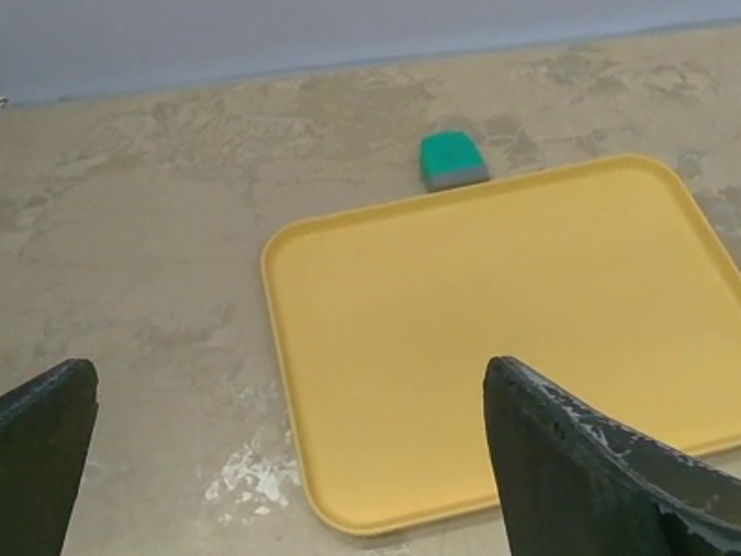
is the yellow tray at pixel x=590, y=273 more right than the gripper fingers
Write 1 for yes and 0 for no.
1
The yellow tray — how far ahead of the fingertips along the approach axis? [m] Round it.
0.24 m.
